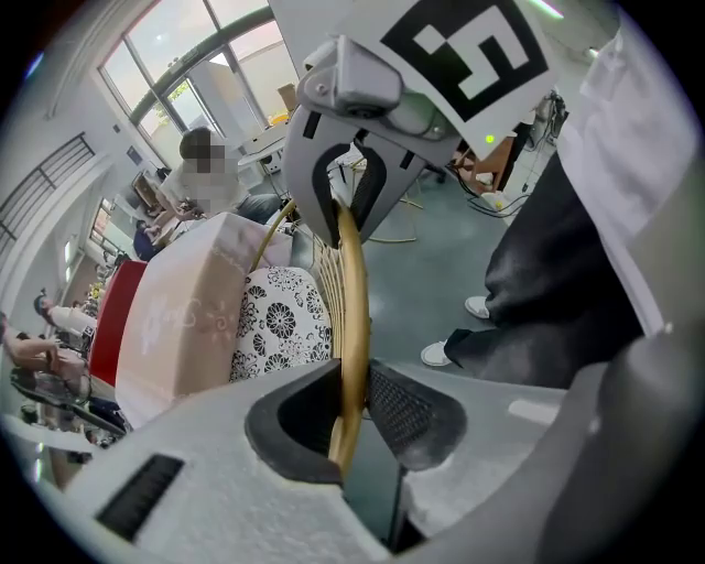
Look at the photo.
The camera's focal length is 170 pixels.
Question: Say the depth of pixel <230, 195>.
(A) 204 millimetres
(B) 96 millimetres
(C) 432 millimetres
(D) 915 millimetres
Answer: D

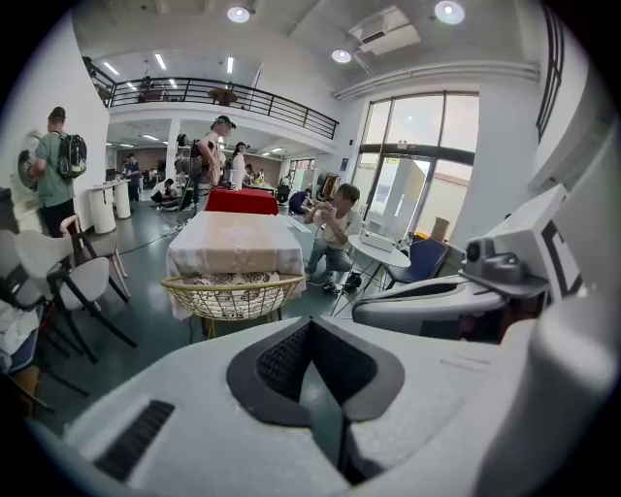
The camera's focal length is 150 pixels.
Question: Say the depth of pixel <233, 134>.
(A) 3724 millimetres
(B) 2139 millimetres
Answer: A

